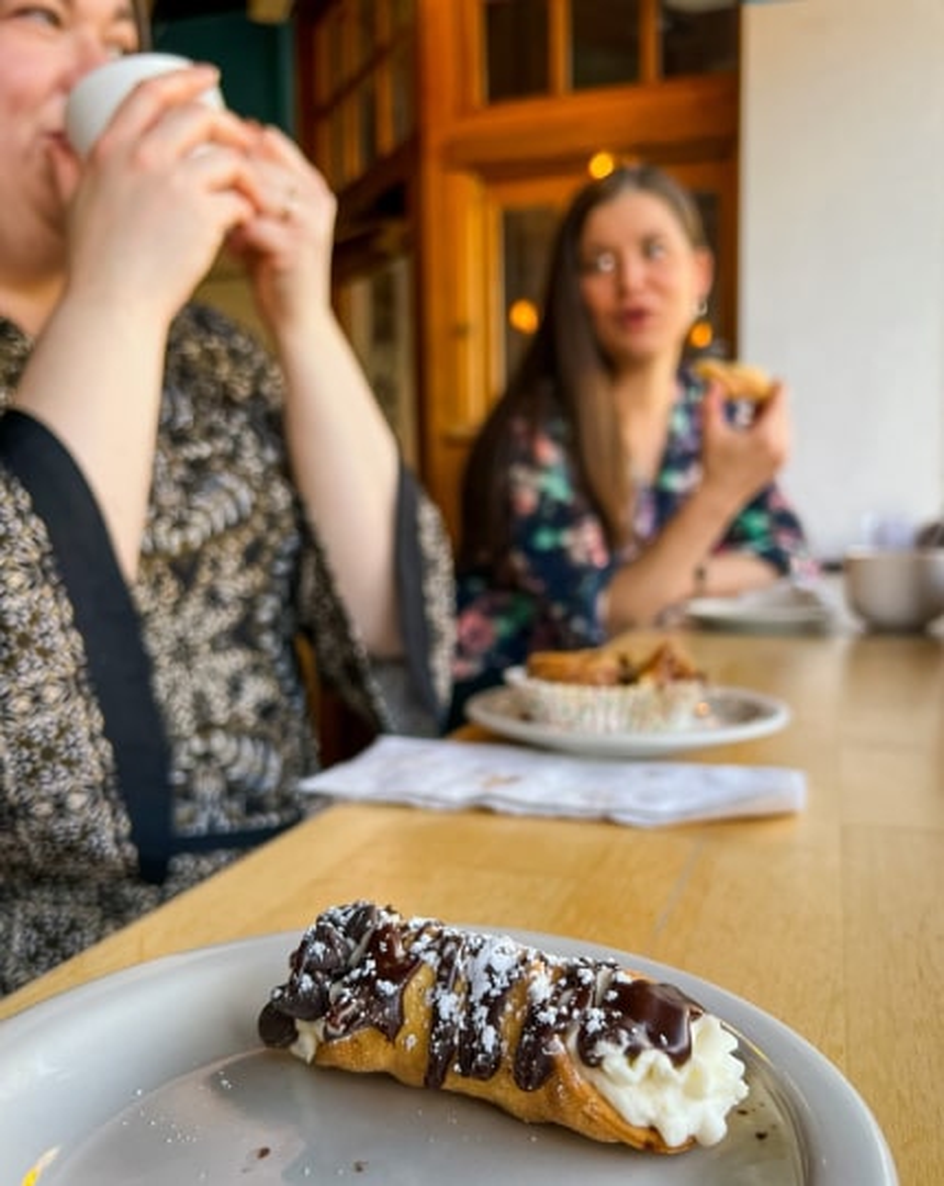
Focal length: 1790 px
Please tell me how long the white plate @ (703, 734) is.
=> about 17.1 cm
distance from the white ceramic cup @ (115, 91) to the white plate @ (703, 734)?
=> about 46.6 cm
